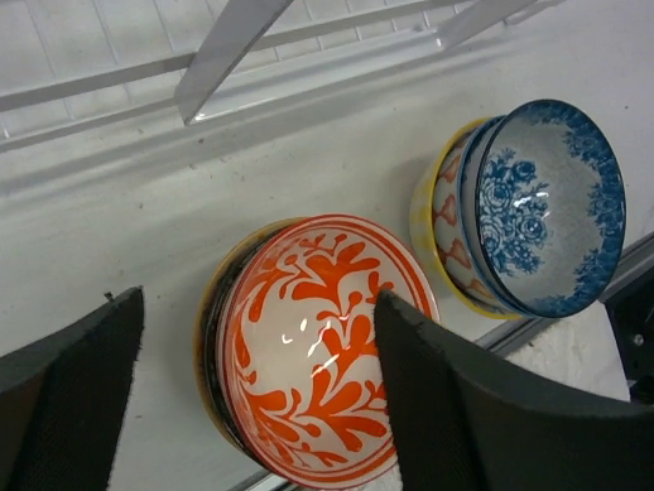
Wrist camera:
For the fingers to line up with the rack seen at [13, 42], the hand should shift 0.123 m to the left.
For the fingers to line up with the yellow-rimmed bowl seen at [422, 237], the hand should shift 0.090 m to the right.
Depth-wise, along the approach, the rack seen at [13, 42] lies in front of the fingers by 0.154 m.
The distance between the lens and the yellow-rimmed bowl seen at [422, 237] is 0.283 m.
